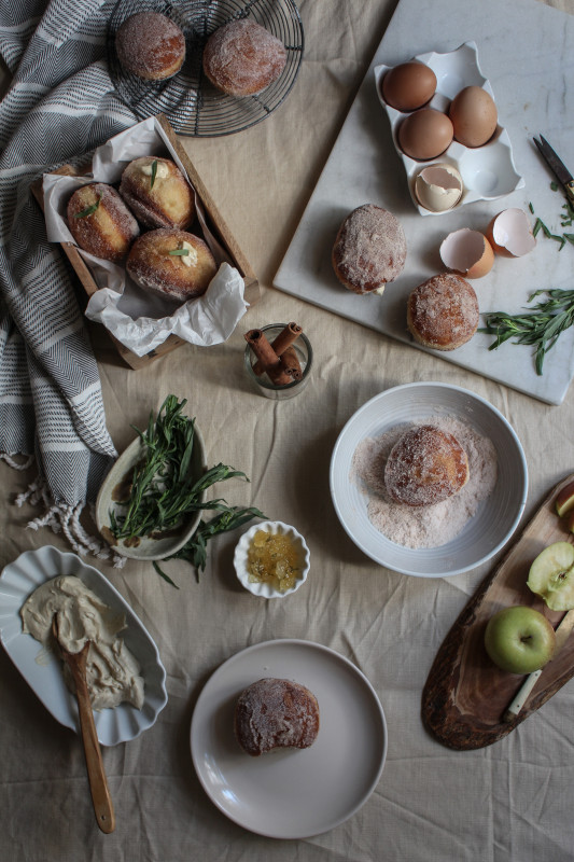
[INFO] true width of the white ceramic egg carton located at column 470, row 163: 10.7cm
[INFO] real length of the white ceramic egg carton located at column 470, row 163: 15.8cm
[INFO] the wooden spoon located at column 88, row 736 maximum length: 21.9cm
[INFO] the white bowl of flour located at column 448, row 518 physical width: 20.0cm
